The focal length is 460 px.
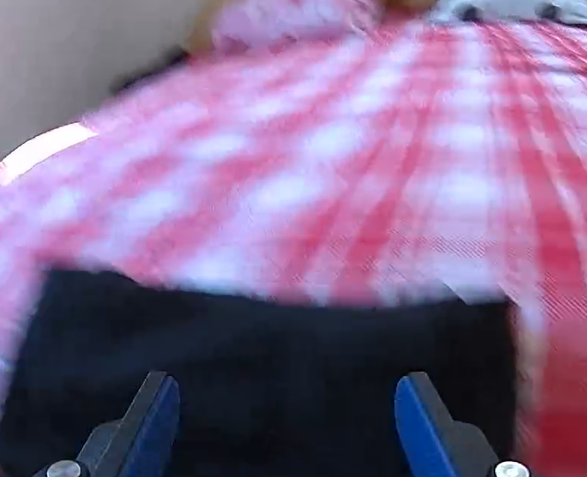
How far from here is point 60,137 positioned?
1017 millimetres

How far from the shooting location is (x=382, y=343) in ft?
0.631

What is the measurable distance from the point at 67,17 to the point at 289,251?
7.122 feet

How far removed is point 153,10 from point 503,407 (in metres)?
2.337

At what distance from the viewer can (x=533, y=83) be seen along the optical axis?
26.55 inches

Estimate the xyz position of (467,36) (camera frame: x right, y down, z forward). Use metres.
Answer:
(0.467, -0.544, 1.098)

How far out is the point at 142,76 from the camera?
1.924 m

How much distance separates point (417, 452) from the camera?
0.311 feet

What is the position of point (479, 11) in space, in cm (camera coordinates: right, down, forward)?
(60.4, -74.2, 129.4)

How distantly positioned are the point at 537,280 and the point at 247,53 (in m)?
1.406

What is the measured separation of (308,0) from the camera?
1.365m

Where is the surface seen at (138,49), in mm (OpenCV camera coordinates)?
(-787, -977, 2147)

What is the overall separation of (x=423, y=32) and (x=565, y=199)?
3.521 ft

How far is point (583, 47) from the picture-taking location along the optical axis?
34.86 inches

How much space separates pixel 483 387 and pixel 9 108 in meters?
2.034

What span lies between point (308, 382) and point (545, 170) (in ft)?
1.133

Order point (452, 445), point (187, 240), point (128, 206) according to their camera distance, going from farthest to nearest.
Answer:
point (128, 206), point (187, 240), point (452, 445)

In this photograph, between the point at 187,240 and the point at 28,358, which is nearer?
the point at 28,358

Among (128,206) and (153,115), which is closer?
(128,206)

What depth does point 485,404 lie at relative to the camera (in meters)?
0.172

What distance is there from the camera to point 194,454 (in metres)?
0.181

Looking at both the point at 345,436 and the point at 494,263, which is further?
the point at 494,263

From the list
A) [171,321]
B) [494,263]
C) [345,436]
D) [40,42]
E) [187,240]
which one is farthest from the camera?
[40,42]
